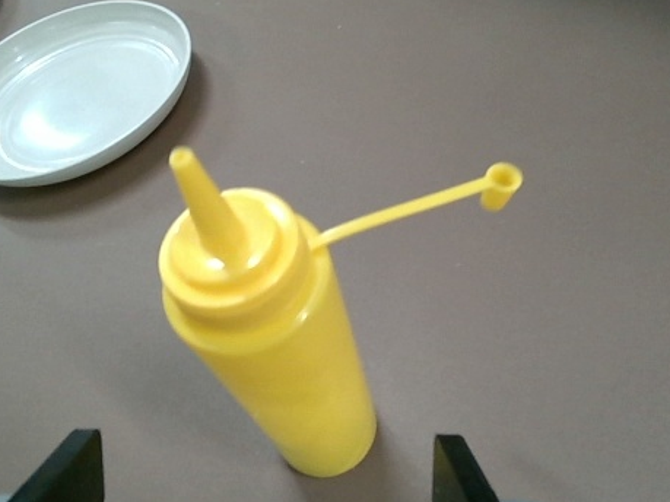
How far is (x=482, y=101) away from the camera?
1.214 ft

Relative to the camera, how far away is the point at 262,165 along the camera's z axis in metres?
0.366

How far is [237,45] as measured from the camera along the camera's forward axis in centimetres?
44.6

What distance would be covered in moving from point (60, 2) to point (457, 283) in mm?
483

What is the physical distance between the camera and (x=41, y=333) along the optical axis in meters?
0.318

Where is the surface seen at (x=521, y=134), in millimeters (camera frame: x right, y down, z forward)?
(114, -71, 348)

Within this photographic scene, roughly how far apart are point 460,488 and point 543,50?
346mm

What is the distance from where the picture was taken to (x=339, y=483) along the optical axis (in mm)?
250

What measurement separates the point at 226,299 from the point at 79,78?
1.273ft

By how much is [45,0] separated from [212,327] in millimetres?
543

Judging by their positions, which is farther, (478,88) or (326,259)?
(478,88)

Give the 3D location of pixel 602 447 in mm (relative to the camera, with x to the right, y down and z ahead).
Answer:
(113, 83, 243)

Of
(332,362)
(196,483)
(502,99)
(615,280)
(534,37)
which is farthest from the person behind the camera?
(534,37)

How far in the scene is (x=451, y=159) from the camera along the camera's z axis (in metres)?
0.346

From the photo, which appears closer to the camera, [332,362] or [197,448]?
[332,362]

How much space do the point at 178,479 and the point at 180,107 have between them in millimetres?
266

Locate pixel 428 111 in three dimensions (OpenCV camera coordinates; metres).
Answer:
(0.061, -0.091, 0.371)

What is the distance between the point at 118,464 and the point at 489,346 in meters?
0.188

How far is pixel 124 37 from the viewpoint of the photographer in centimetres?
45.6

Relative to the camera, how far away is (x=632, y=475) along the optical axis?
0.236 m

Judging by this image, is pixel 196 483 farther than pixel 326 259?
Yes

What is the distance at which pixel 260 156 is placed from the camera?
37.1 centimetres

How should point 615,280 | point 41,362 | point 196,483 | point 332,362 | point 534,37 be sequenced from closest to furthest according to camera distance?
1. point 332,362
2. point 196,483
3. point 615,280
4. point 41,362
5. point 534,37
